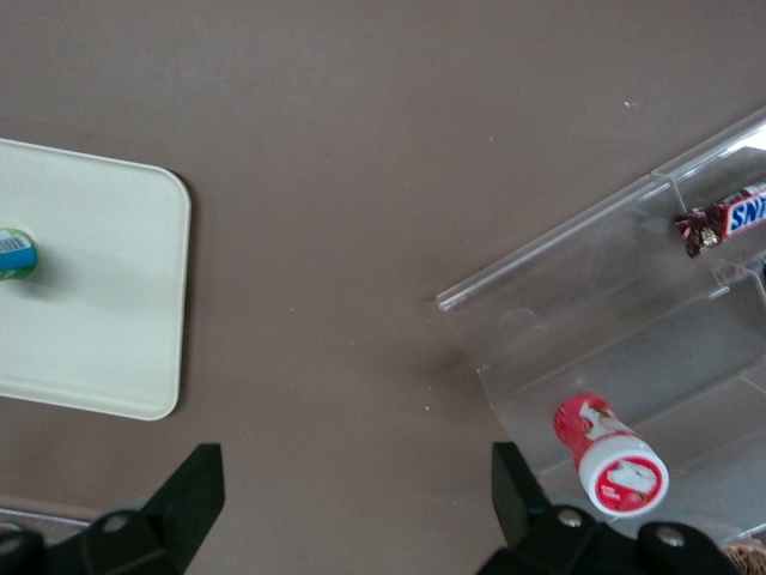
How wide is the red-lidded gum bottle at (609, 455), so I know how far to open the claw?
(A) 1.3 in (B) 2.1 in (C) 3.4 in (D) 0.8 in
B
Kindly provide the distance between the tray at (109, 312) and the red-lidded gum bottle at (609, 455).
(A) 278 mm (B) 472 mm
B
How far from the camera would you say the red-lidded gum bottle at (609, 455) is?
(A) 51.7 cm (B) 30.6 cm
B
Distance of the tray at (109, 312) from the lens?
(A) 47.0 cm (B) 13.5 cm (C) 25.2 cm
A
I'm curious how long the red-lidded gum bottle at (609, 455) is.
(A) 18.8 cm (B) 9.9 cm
B
